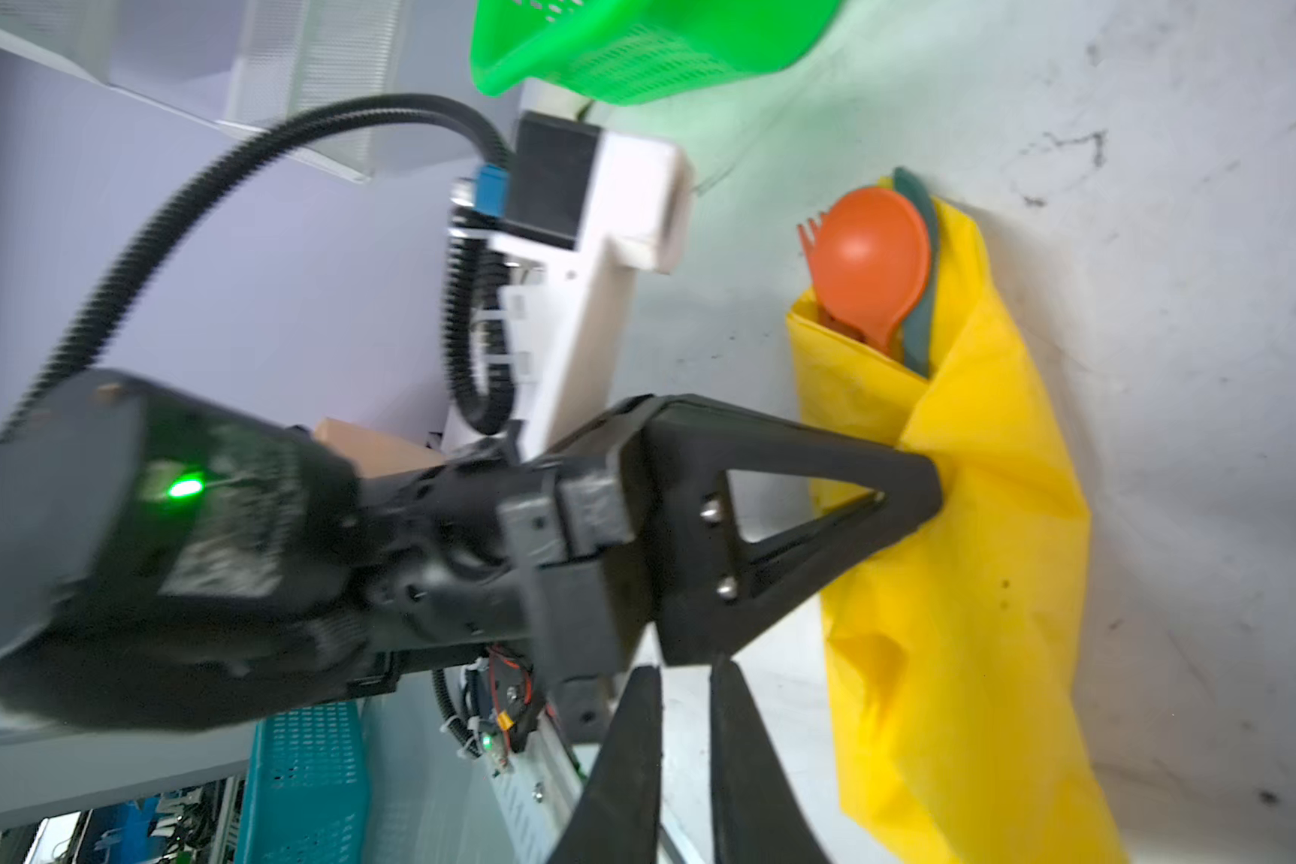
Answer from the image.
Check which of the napkin and the orange spoon is farther from the camera. The orange spoon
How wide does the orange spoon measure? Roughly is fine. Spell it out. Four centimetres
How much is the distance from the orange spoon near x=872, y=260 to the napkin near x=981, y=587? Roughly is fine. Spell it out. Ten centimetres
